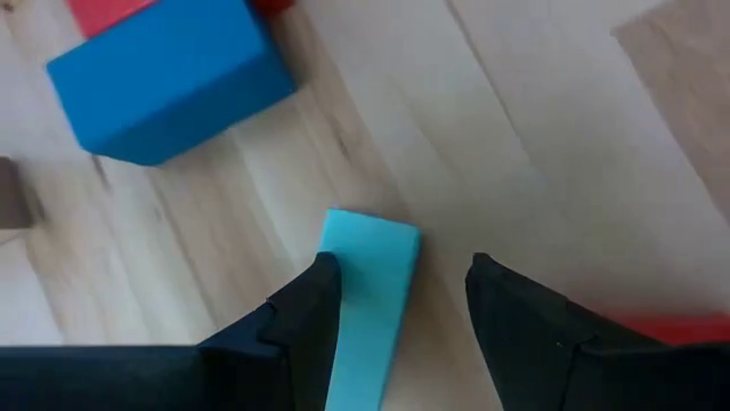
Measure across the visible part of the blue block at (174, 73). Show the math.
Real span ≈ 6.0 cm
Edge pixels: (72, 128), (266, 25)
Span in pixels = √((266 - 72)² + (128 - 25)²) = 220 px
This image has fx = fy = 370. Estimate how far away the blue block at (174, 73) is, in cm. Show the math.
Depth = focal length · real span / span in pixels = 370 · 6.0 / 220 = 10.1 cm
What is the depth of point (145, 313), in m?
0.127
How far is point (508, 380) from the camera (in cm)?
8.0
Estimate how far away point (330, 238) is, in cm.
10.9
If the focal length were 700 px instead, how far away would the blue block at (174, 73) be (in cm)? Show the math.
Depth = focal length · real span / span in pixels = 700 · 6.0 / 220 = 19.1 cm
